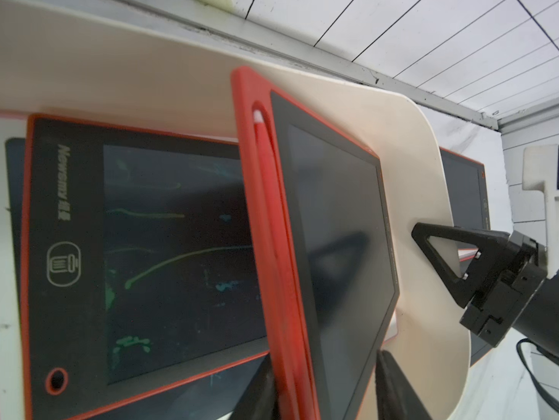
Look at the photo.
(1) The red stylus at 270,181 — depth, in millimeters? Digits only.
Solution: 84
(2) What is the true 3D distance from the red stylus at 270,181 to the flat tablet at 142,245, in millimeters? Digits only.
Solution: 108
(3) Is it more than 300 millimeters from the camera to the flat tablet at 142,245? Write 1 for yes and 0 for no.
Solution: 0
